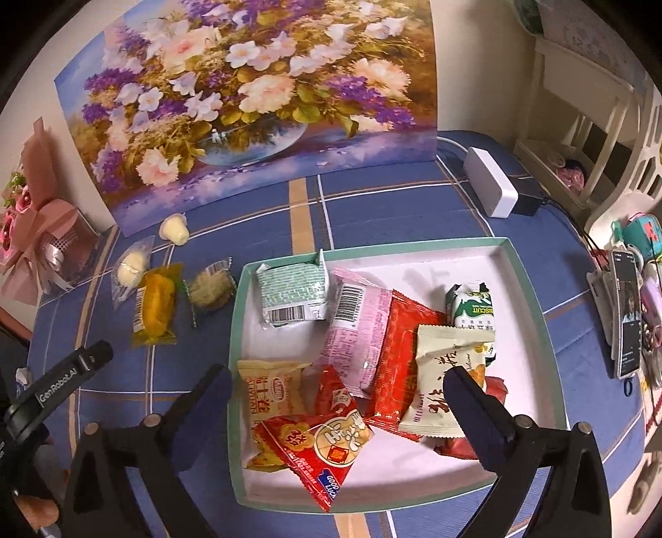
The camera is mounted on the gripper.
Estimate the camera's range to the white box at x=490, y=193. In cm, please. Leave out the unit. 27.2
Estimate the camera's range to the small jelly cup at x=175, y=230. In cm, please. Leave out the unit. 31.0
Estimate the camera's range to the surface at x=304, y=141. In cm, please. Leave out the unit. 31.7
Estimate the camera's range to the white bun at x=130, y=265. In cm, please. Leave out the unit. 27.3
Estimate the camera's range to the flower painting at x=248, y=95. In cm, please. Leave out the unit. 25.0
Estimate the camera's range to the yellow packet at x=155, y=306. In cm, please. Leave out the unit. 23.7
